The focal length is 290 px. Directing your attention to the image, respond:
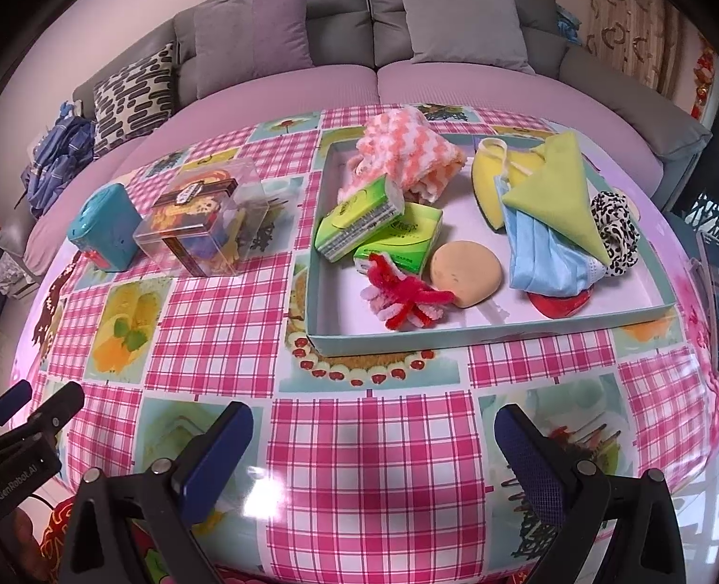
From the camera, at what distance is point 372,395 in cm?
16.5

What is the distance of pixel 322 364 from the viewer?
0.595 feet

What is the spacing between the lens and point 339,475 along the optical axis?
0.445 feet

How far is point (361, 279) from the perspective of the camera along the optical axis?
211mm

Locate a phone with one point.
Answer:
(718, 298)

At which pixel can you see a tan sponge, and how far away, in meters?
[465, 275], 0.182 meters

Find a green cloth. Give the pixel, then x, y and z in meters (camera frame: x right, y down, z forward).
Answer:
(555, 190), at (0.129, -0.072, 0.153)

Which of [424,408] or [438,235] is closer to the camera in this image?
[424,408]

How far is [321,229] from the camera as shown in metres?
0.20

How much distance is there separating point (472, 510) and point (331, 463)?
3.29 inches

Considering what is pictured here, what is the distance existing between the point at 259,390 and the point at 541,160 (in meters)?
0.28

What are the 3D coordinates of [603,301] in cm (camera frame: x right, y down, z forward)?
(19.3, 0.2, 17.1)

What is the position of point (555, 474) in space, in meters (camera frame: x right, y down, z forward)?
(0.054, 0.049, 0.054)

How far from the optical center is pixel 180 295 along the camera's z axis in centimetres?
23.4

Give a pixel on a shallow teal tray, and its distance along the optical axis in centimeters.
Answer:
(489,339), 16.4 centimeters

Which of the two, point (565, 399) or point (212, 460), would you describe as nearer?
point (212, 460)

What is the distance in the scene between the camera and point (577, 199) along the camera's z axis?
0.466ft

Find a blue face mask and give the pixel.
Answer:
[546, 261]

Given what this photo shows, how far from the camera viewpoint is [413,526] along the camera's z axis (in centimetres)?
11.4

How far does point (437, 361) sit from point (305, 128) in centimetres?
39.0

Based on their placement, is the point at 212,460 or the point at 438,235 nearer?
the point at 212,460

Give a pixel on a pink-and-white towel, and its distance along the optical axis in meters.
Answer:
[406,150], 0.205 meters

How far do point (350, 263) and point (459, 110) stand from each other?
0.37 m
